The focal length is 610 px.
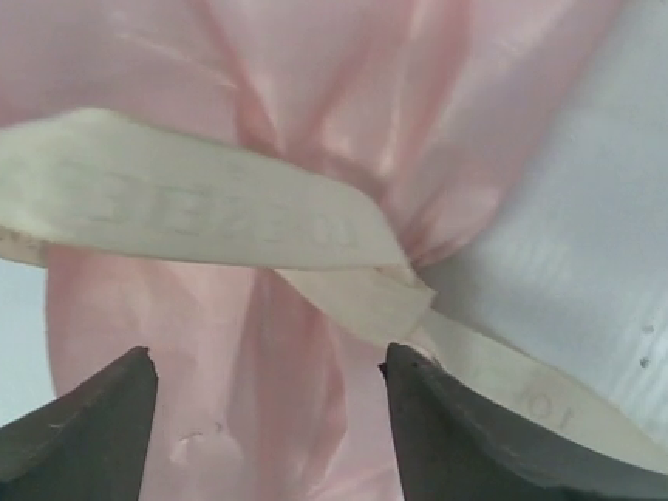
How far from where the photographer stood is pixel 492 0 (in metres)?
0.21

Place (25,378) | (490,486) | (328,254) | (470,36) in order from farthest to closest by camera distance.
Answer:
(25,378), (470,36), (328,254), (490,486)

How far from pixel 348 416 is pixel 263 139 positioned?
0.11 meters

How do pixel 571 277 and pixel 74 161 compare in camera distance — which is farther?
pixel 571 277

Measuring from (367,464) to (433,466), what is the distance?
0.462 feet

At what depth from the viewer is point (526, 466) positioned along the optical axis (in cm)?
7.8

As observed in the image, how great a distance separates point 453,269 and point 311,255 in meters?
0.11

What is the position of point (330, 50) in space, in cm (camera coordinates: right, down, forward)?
(-0.1, -7.0, 21.4)

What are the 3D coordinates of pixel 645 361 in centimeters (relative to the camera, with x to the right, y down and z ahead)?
(11.2, 4.0, 22.2)

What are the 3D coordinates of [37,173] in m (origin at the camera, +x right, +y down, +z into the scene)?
(-0.050, -0.013, 0.100)

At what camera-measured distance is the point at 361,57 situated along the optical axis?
0.22m

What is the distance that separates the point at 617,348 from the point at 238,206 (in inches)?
6.36

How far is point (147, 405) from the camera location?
0.448 feet

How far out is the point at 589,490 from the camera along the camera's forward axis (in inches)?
2.51

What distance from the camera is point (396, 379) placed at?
14.1 cm

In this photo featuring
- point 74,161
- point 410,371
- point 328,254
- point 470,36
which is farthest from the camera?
point 470,36

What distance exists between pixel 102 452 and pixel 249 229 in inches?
2.23

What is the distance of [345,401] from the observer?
0.767ft

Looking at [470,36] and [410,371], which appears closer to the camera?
[410,371]

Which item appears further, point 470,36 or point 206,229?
point 470,36

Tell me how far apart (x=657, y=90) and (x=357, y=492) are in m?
0.19

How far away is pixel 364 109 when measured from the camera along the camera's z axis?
22.1cm

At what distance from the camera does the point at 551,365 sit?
0.23 meters
